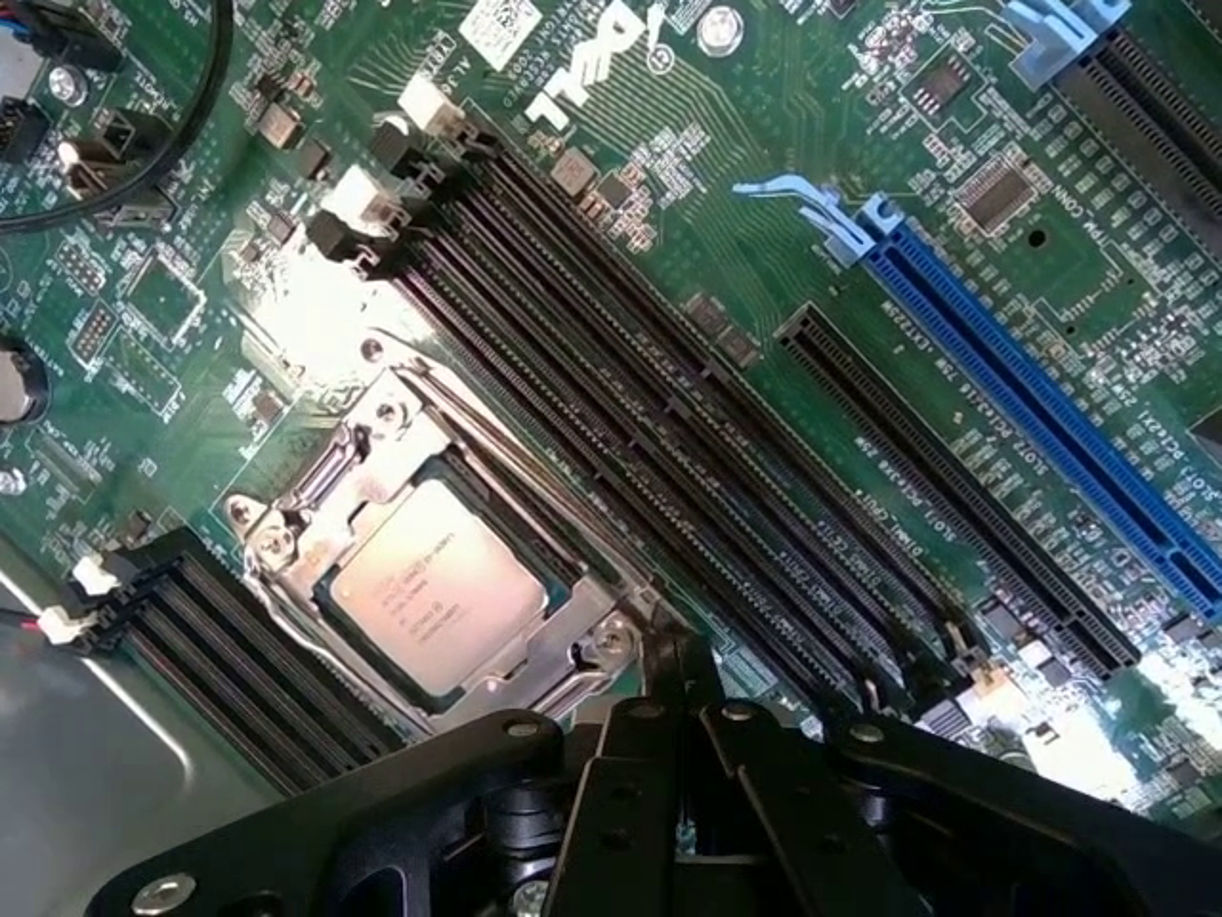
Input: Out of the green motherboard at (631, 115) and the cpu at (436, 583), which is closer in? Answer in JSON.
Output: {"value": "green motherboard"}
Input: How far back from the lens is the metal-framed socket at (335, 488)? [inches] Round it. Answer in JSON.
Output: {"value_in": 7}
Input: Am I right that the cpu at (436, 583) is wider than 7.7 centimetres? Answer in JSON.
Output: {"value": false}
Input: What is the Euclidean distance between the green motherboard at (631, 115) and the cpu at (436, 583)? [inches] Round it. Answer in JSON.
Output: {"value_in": 4}
